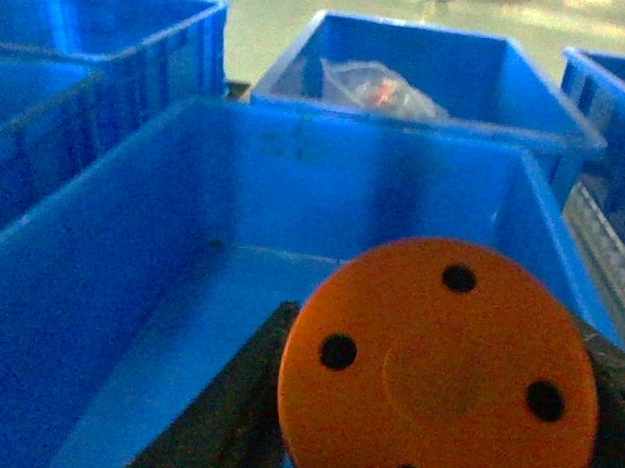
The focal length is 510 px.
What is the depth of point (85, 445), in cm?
33.2
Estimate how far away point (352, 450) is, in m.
0.064
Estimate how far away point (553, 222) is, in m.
0.357
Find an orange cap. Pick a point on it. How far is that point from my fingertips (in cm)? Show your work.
Where the fingertips would meet: pixel (413, 319), depth ≈ 10.1 cm
Orange cap: pixel (437, 376), depth ≈ 6.7 cm
Forward = object depth - fingertip depth = 6.7 - 10.1 = -3.4 cm
Right of the fingertips ≈ 0.0 cm
Down from the fingertips ≈ 0.0 cm
Distance = √(forward² + right² + down²) = √((-3.4)² + 0.0² + 0.0²) = 3.4 cm
